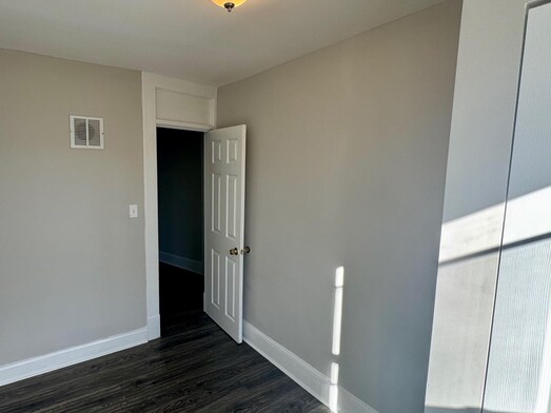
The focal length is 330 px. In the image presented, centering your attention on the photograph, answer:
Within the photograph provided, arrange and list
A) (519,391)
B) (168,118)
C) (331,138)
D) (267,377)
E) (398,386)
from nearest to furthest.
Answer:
(519,391) → (398,386) → (331,138) → (267,377) → (168,118)

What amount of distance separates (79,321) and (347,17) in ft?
9.60

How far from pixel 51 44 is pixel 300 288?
2388 millimetres

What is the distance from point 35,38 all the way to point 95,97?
0.57 meters

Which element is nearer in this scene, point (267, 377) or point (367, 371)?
point (367, 371)

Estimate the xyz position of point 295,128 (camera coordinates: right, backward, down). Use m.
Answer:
(0.14, -2.44, -0.57)

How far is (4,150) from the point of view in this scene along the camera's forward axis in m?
2.29

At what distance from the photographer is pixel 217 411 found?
7.15 feet

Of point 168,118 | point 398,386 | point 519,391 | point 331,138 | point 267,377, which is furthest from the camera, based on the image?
point 168,118

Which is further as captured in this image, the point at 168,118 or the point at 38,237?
the point at 168,118

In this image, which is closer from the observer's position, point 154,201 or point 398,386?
point 398,386

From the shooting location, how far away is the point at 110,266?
2.80m

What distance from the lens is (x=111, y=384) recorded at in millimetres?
2434

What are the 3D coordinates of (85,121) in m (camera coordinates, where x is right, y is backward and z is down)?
(-1.48, -2.58, -0.66)

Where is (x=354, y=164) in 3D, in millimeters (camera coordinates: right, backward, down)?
(478, -2033, -252)

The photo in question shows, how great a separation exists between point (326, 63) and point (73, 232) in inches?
89.7

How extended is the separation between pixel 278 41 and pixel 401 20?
2.39 feet

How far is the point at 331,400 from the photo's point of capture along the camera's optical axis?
2240 mm

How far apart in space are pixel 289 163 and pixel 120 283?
70.9 inches

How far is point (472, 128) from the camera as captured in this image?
893 millimetres

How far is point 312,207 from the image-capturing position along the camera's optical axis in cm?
234

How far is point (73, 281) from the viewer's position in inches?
104

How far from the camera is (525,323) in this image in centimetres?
78
